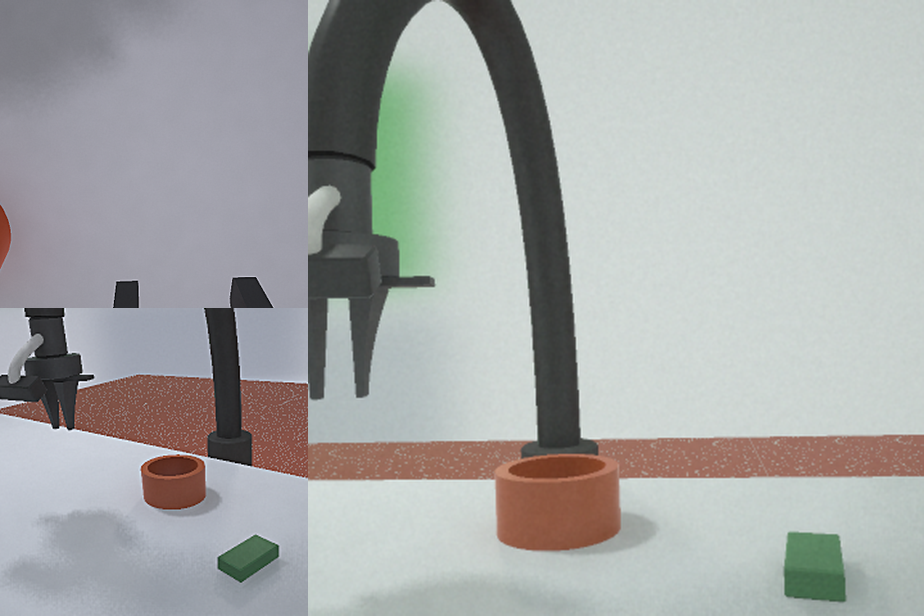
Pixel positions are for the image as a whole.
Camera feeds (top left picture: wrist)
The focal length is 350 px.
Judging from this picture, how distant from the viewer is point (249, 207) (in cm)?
22.0

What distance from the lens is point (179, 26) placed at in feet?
0.56

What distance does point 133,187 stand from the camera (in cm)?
20.9

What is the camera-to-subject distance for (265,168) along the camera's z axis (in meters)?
0.21

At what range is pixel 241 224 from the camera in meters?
0.23

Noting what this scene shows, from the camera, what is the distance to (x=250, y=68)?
0.18 metres

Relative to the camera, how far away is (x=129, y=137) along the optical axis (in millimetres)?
194

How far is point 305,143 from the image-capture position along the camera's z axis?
202 mm
